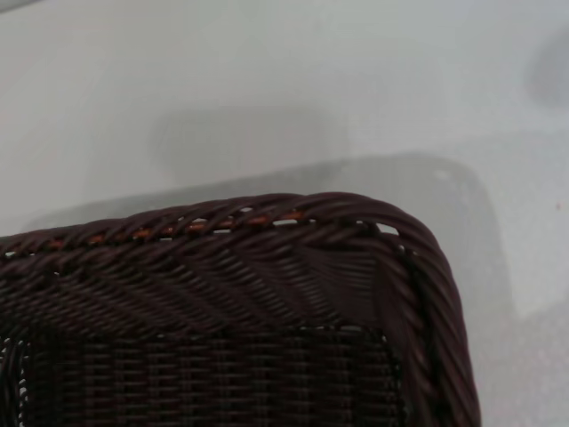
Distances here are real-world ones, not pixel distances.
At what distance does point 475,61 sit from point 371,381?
0.18 meters

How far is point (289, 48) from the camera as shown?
334mm

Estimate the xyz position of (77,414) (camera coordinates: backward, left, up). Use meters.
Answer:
(-0.318, 0.124, -0.117)

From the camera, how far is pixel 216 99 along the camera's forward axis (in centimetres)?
34.2

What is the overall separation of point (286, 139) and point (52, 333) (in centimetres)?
18.0

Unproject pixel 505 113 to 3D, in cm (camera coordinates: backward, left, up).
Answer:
(-28.7, -11.3, 5.4)

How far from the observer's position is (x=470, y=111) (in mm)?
290

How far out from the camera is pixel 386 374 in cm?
27.3

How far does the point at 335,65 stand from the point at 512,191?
123 mm

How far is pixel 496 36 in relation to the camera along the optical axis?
29.5 cm

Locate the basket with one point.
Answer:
(268,223)

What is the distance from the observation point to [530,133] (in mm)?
283

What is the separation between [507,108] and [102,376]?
271mm

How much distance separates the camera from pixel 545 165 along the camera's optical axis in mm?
279

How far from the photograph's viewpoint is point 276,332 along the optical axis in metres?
0.29
